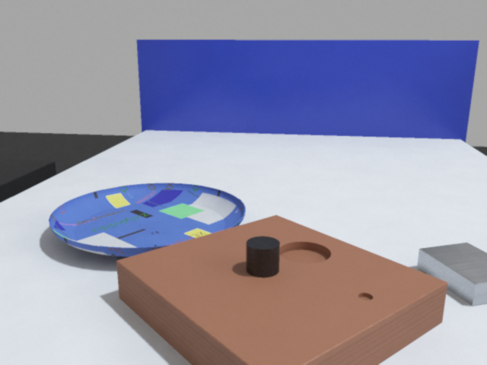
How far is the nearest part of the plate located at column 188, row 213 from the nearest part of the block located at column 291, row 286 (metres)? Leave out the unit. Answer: 0.012
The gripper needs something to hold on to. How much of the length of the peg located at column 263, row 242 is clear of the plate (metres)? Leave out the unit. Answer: 0.023
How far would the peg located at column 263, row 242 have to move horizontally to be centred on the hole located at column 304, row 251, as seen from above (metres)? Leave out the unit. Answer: 0.050
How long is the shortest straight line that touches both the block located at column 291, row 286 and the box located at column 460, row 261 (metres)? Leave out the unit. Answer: 0.040
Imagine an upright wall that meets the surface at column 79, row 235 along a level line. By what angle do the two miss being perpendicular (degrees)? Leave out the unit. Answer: 0
